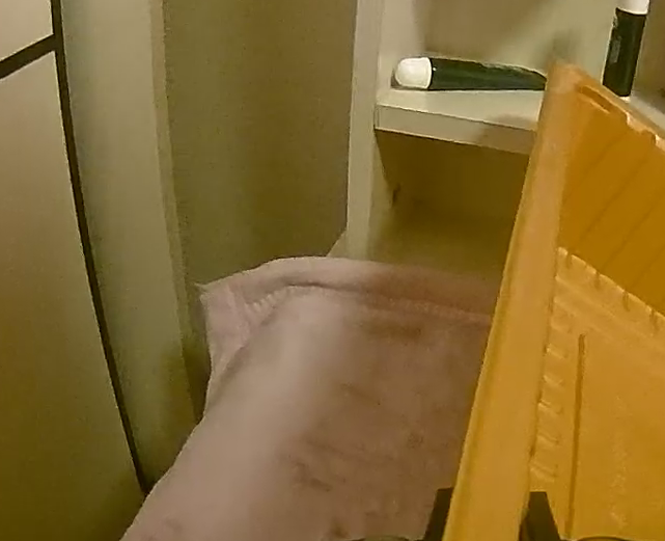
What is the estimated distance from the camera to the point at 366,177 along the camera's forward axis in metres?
0.38

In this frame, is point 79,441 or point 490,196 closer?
point 490,196

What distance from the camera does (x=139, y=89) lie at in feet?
1.54

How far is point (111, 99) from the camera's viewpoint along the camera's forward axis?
1.569 ft

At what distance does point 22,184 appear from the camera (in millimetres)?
459

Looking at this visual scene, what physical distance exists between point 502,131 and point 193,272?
30.8cm

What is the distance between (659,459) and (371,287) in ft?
0.57

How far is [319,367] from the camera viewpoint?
0.35m

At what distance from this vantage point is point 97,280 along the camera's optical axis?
1.869 feet

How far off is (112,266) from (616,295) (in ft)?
1.21

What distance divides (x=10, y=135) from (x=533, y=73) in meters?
0.31

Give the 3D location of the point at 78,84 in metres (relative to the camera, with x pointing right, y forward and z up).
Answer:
(-0.169, 0.478, 0.120)

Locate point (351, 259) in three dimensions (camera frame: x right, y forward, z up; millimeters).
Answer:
(10, 409, 6)

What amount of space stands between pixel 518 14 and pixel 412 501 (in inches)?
10.67

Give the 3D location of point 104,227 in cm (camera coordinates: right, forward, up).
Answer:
(-16.5, 53.9, 3.2)

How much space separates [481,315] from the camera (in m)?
0.38

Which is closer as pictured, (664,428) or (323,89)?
(664,428)

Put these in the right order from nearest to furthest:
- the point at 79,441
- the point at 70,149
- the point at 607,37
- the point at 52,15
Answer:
1. the point at 607,37
2. the point at 52,15
3. the point at 70,149
4. the point at 79,441

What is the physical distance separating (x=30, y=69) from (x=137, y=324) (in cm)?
22.1

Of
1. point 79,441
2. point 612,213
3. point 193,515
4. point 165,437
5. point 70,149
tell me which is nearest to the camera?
point 193,515

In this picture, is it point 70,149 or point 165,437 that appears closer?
point 70,149

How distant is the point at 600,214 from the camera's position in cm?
31.5

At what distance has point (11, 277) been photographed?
0.47 m
